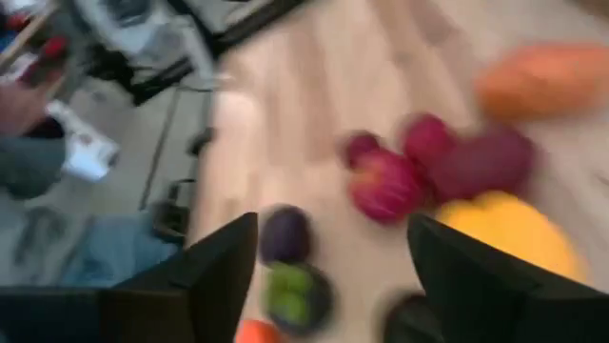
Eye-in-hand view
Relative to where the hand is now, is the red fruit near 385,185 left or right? Relative to the gripper, the red fruit near 385,185 is on the right.
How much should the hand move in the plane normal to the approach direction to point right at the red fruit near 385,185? The sideways and vertical offset from the gripper's axis to the red fruit near 385,185 is 52mm to the right and 40mm down.
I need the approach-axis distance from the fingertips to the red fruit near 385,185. The approach-axis offset between the TCP and the red fruit near 385,185 is 133mm.
